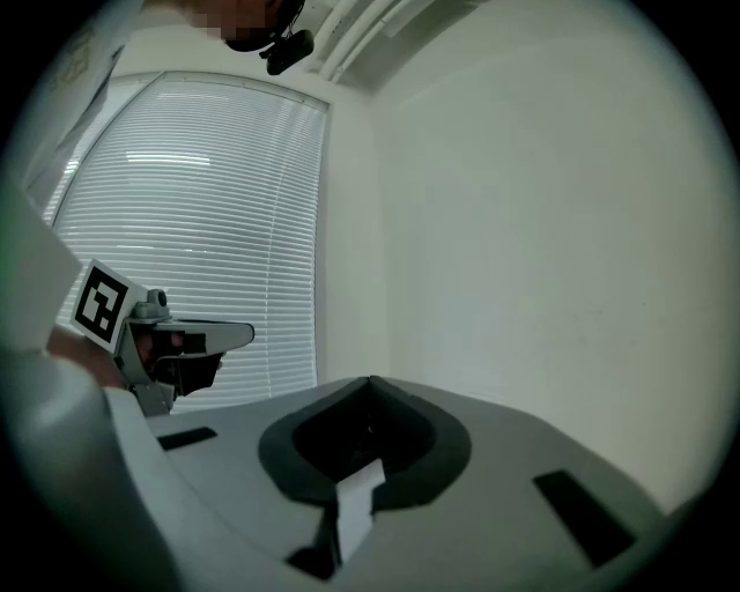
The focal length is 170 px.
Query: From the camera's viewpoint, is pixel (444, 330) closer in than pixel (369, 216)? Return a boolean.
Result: True
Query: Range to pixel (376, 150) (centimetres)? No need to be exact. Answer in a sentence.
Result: The distance from the camera to pixel (376, 150) is 93 centimetres.
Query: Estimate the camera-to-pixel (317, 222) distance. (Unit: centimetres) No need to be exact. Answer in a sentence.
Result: The z-distance from the camera to pixel (317, 222) is 68 centimetres.
